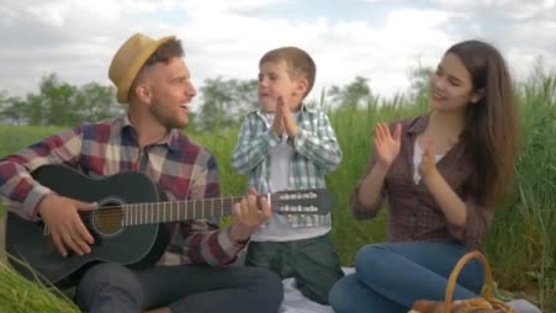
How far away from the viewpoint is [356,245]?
5.81 m

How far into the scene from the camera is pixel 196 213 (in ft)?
11.8

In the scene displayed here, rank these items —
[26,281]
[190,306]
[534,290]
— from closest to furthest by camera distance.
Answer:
[26,281] → [190,306] → [534,290]

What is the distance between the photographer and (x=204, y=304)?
382 cm

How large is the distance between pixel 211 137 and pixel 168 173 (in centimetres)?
463

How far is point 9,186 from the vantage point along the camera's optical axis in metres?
3.77

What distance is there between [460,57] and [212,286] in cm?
161

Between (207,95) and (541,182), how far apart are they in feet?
14.8

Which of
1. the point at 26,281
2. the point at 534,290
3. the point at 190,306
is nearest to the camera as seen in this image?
the point at 26,281

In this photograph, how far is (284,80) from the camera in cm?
425

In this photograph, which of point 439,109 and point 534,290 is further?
point 534,290

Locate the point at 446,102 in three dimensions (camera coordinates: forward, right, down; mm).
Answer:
(3819, 799, -254)

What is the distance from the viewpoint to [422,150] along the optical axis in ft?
13.2

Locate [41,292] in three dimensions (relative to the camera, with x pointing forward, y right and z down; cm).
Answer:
(252, -73, 42)

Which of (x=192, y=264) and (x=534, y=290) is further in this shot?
(x=534, y=290)

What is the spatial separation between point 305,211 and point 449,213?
72 centimetres

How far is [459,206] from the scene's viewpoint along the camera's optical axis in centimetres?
363

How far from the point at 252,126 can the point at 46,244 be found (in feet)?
4.17

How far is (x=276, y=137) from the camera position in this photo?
4.16 meters

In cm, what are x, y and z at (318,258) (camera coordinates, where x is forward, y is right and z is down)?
(427, 21, 54)

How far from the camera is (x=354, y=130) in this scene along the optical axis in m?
6.69

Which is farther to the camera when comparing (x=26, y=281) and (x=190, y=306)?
(x=190, y=306)

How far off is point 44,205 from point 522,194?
2.64m
